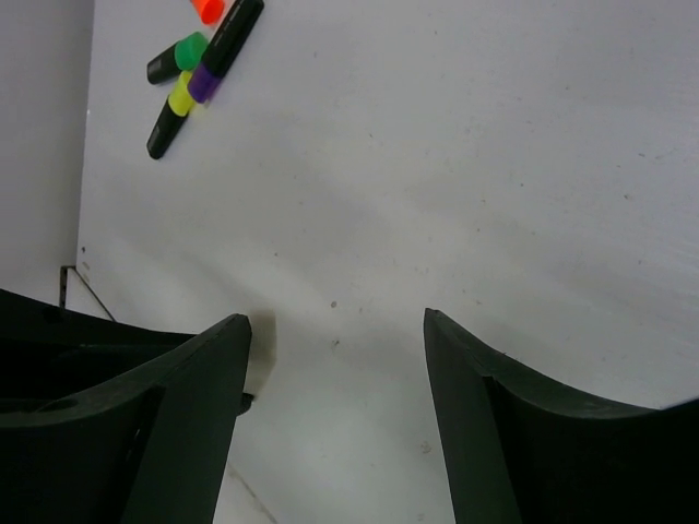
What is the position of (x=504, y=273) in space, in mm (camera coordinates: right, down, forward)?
(77, 4, 218)

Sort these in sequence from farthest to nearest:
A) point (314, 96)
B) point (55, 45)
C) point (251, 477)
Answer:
1. point (55, 45)
2. point (251, 477)
3. point (314, 96)

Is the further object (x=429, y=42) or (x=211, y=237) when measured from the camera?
(x=211, y=237)

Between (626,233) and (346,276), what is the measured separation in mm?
164

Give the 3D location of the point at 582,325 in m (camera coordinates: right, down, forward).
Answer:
(0.105, 0.028, 0.195)

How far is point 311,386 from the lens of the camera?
0.32 m

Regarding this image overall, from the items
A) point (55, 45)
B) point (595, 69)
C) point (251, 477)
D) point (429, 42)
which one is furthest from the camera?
point (55, 45)

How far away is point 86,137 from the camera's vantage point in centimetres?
60.3

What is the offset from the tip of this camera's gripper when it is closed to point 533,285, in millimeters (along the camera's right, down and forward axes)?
(94, -9, 60)

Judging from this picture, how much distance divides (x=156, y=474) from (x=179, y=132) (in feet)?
1.35

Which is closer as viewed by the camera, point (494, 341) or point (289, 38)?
point (494, 341)

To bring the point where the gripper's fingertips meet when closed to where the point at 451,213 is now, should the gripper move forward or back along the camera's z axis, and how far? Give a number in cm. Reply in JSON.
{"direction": "forward", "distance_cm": 8.7}

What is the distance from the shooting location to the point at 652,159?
17.3cm

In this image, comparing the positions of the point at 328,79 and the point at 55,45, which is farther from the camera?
the point at 55,45

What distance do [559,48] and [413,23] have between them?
8.6 cm

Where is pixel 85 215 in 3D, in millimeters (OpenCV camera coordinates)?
(-390, -73, 628)

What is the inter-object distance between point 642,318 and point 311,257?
0.667 feet

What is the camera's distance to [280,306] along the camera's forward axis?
34.1 cm

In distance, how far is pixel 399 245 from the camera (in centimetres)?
26.0

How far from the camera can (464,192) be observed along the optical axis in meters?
0.23

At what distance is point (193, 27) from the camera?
0.40 metres

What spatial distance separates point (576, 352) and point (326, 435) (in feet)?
0.62

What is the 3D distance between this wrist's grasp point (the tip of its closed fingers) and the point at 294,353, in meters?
0.20

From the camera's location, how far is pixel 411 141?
25.0 centimetres

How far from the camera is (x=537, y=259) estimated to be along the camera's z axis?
20.6cm

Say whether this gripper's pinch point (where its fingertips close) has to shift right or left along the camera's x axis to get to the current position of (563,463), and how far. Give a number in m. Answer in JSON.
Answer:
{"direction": "right", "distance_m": 0.032}
